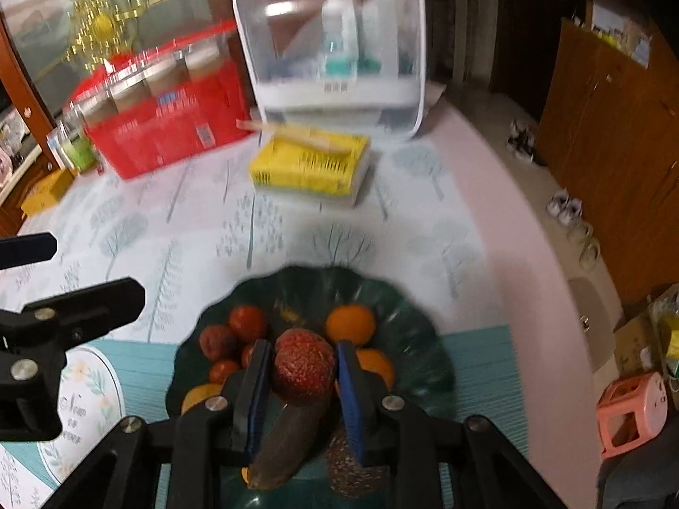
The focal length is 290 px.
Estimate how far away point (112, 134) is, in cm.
36.8
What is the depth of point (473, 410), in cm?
19.5
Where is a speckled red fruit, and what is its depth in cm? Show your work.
Location: (303, 362)
Edges: (273, 364), (333, 370)
Size in pixels = sqrt((333 - 273)^2 + (370 - 364)^2) = 60 px
Physical size ≈ 2.4 cm
Distance from the camera = focal length * physical size / size in pixels = 290 * 2.4 / 60 = 11.6 cm
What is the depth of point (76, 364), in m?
0.274
